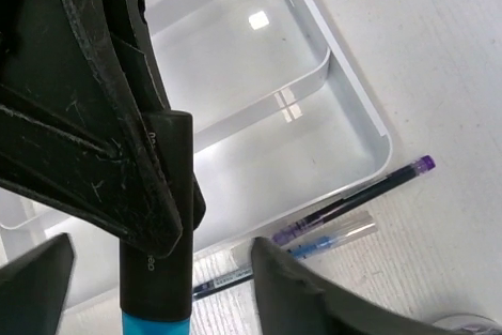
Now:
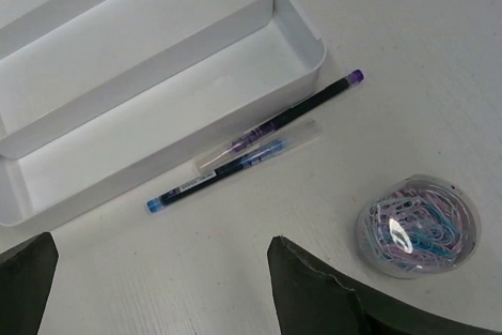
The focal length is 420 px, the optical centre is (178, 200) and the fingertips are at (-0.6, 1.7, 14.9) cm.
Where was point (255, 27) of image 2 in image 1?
[309, 91]
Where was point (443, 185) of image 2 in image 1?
out of view
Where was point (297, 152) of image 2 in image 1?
[347, 249]
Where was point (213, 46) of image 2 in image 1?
[261, 113]
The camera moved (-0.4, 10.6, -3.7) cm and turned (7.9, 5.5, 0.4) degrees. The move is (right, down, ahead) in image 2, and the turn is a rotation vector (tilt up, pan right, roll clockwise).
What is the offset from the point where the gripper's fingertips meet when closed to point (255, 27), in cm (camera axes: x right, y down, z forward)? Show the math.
In image 1: (309, 91)
Lens distortion: small
With the camera's turn undone = (309, 91) rotated by (-7.9, -5.5, -0.4) degrees = (263, 152)
Parallax in y = 152 - 27 = 125 px
Pixels from centre = 152 - 200 = -48 px
Depth = (focal length · move down - pixels from centre · move ahead) / parallax = (420 · 10.6 - (-48) · (-3.7)) / 125 = (4452 - 177.6) / 125 = 4274.4 / 125 = 34.2 cm
Right of the camera = (x - centre x) · depth / focal length = (255 - 178) · 34.2 / 420 = 6.3 cm
Down from the camera = (y - centre y) · depth / focal length = (27 - 200) · 34.2 / 420 = -14.1 cm
From the fingertips = (right, down, depth) - fingertips = (6.3, -14.1, 34.2) - (-0.6, 1.7, 14.9) = (6.9, -15.8, 19.3) cm
Would the fingertips close on that exact spot? no
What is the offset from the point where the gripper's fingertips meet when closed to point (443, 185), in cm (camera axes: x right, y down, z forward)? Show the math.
In image 1: out of view, so can't triangulate
Estimated depth ≈ 24.4 cm
Right of the camera ≈ 15.6 cm
Down from the camera ≈ -0.8 cm
From the fingertips = (right, down, depth) - fingertips = (15.6, -0.8, 24.4) - (-0.6, 1.7, 14.9) = (16.2, -2.5, 9.5) cm
Would the fingertips close on that exact spot? no
